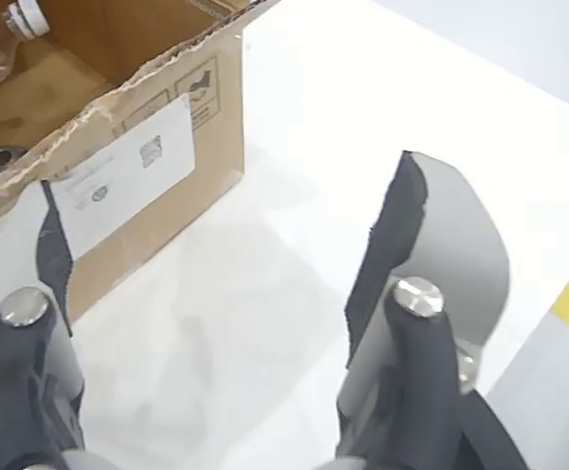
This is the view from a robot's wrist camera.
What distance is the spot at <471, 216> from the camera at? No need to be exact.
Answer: Maybe 10 centimeters.
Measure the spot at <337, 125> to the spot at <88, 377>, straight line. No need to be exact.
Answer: About 30 centimeters, straight-line.
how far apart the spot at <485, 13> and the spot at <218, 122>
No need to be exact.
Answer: That's roughly 159 centimeters.
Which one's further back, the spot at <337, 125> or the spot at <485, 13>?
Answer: The spot at <485, 13> is more distant.
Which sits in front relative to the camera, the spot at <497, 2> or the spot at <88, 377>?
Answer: The spot at <88, 377> is in front.
